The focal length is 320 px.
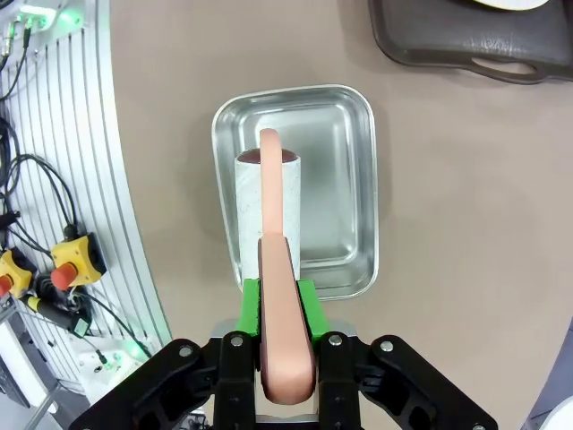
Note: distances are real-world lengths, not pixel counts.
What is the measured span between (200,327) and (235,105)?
0.866 ft

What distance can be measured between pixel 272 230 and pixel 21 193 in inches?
24.39

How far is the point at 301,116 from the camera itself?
0.290 m

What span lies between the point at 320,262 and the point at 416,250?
105 mm

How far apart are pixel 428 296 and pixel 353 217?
0.136 metres

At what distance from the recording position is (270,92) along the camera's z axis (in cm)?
23.3

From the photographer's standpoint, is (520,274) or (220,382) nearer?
(220,382)

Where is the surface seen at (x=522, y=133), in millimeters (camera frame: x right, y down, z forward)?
(255, -95, 279)

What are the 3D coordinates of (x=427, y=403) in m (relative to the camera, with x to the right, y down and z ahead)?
(0.040, 0.052, 0.076)

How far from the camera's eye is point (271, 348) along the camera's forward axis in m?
0.101

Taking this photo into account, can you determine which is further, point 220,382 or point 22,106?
point 22,106

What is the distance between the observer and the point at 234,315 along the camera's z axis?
36.5 cm

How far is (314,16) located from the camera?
262 mm

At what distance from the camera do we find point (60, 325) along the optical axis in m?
0.510

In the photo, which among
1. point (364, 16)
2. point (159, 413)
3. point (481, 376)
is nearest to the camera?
point (159, 413)

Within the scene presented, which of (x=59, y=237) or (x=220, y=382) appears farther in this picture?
(x=59, y=237)

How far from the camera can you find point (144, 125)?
0.991 feet

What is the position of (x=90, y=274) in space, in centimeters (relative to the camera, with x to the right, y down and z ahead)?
(-33.6, 9.2, 47.9)

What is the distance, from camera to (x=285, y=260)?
147mm

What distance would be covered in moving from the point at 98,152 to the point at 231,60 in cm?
31.6

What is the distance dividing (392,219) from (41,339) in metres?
0.849

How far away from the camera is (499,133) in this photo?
0.282 m

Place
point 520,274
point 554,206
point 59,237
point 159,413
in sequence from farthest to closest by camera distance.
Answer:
point 59,237, point 520,274, point 554,206, point 159,413
